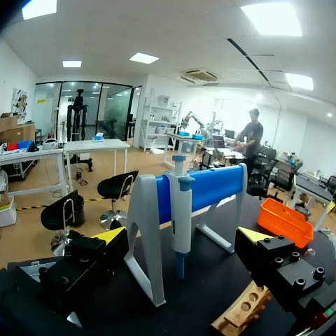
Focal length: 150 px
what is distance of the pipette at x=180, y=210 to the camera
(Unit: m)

The scene depth at the pipette at x=180, y=210 is 0.19 metres.

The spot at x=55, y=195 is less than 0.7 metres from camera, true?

no

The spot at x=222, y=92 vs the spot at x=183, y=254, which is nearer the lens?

Comparing the spot at x=222, y=92 with the spot at x=183, y=254, the nearer to the camera is the spot at x=183, y=254.

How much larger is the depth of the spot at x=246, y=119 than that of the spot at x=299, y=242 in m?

The extra depth of the spot at x=246, y=119 over the spot at x=299, y=242 is 4.46 metres.

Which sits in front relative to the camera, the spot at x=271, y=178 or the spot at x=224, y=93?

Of the spot at x=271, y=178 and the spot at x=224, y=93, nearest the camera position is the spot at x=271, y=178.

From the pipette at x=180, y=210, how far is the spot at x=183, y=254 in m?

A string stretched from the pipette at x=180, y=210 to the spot at x=183, y=254 would measure 0.09 metres.

